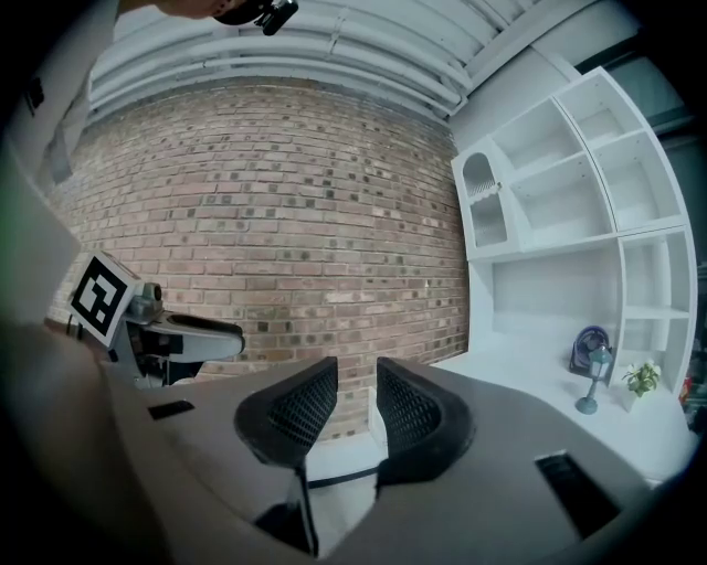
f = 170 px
Q: Okay, the surface at [323, 256] versus the surface at [499, 291]: which one's closer to the camera?
A: The surface at [323, 256].
Q: Between the surface at [278, 288] and the surface at [403, 383], which is nearer the lens?
A: The surface at [403, 383].
Q: Camera-to-surface at [435, 313] range in inches?
A: 34.6 in.
